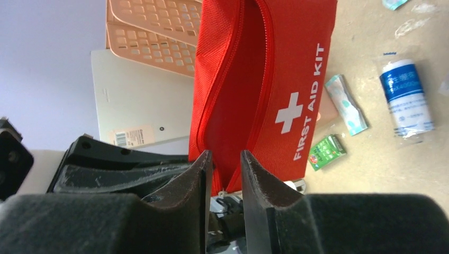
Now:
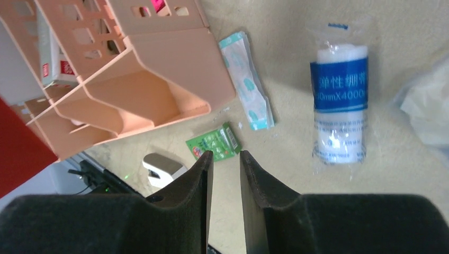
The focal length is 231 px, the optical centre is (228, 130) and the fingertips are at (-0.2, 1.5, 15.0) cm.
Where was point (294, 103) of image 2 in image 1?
[378, 109]
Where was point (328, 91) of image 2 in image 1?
[391, 87]
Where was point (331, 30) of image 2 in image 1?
[386, 56]
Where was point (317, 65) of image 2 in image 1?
[382, 75]
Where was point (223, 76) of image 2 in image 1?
[328, 103]
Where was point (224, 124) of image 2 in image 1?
[331, 134]
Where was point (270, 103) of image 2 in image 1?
[362, 113]
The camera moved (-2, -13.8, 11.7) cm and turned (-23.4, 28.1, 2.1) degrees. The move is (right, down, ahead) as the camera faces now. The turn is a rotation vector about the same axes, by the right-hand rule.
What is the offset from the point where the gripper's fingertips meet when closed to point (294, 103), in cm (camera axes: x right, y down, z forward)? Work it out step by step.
In image 1: (378, 109)
Lens distortion: small
Corrected for the turn = (378, 109) rotated by (23.4, -28.1, -2.1) degrees = (253, 12)
Shift in y = 12 - 103 = -91 px
Pixels from centre = 12 - 130 = -118 px
Depth = (focal length * move down - pixels from centre * move ahead) / shift = (231 * (-13.8) - (-118) * 11.7) / (-91) = (-3187.8 - (-1380.6)) / (-91) = -1807.2 / (-91) = 19.9 cm
Right of the camera = (x - centre x) * depth / focal length = (294 - 228) * 19.9 / 231 = 5.7 cm
Down from the camera = (y - centre y) * depth / focal length = (103 - 130) * 19.9 / 231 = -2.3 cm
Offset = (right, down, depth) - fingertips = (5.7, -2.3, 19.9) - (-0.2, 1.5, 15.0) = (5.9, -3.8, 4.9) cm
Between the fingers? no
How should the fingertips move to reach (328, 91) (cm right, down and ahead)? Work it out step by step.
In image 1: (391, 87)
Lens distortion: small
Corrected for the turn = (391, 87) rotated by (23.4, -28.1, -2.1) degrees = (265, -10)
Shift in y = -10 - 91 = -101 px
Pixels from centre = -10 - 130 = -140 px
Depth = (focal length * move down - pixels from centre * move ahead) / shift = (231 * (-13.8) - (-140) * 11.7) / (-101) = (-3187.8 - (-1638)) / (-101) = -1549.8 / (-101) = 15.3 cm
Right of the camera = (x - centre x) * depth / focal length = (328 - 228) * 15.3 / 231 = 6.6 cm
Down from the camera = (y - centre y) * depth / focal length = (91 - 130) * 15.3 / 231 = -2.6 cm
Offset = (right, down, depth) - fingertips = (6.6, -2.6, 15.3) - (-0.2, 1.5, 15.0) = (6.8, -4.1, 0.3) cm
Between the fingers? no
